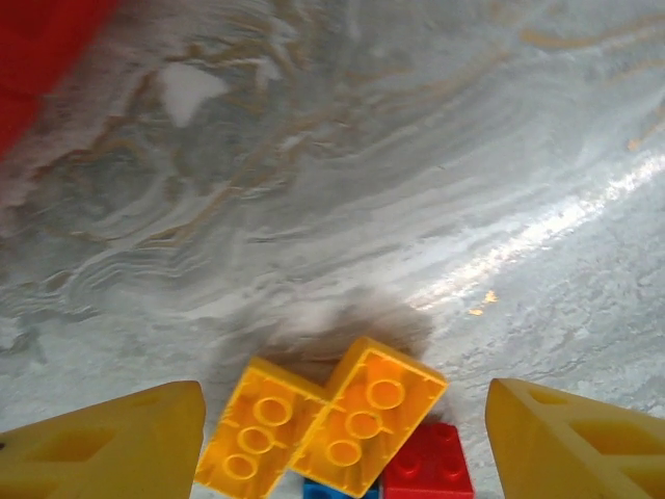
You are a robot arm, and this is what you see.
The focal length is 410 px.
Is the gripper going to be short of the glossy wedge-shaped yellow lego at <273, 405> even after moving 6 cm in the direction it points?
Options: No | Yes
No
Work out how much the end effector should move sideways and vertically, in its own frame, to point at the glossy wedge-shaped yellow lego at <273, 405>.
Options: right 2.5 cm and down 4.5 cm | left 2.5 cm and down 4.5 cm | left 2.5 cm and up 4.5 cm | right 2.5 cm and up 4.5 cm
left 2.5 cm and down 4.5 cm
